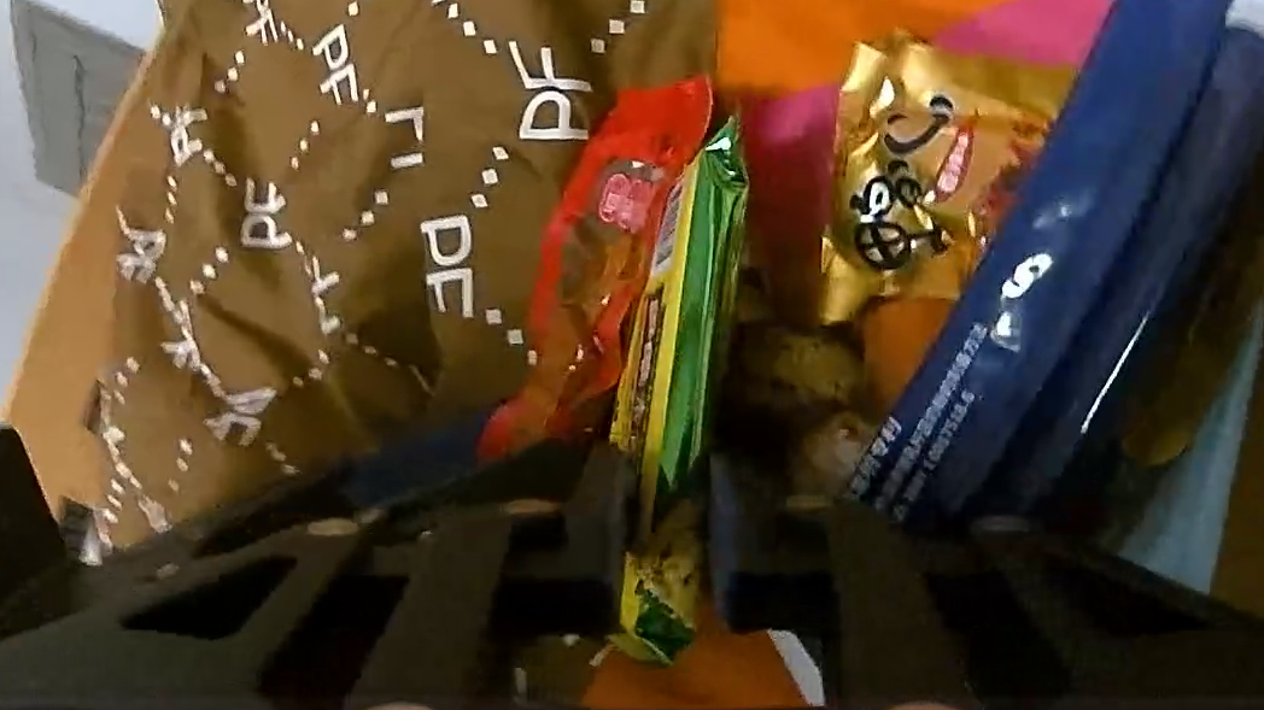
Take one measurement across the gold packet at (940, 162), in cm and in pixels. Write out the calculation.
Actual span: about 4.8 cm
Opposite edges: (913, 295), (963, 55)
Apparent span = sqrt((963 - 913)^2 + (295 - 55)^2) = 245 px
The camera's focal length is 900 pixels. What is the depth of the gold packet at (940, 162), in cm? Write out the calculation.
Distance = focal length * actual span / apparent span = 900 * 4.8 / 245 = 17.6 cm
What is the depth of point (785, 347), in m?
0.184
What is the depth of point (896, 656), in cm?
6.5
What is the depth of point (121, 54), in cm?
115.5
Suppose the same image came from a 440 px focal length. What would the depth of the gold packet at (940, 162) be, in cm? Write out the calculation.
Distance = focal length * actual span / apparent span = 440 * 4.8 / 245 = 8.6 cm
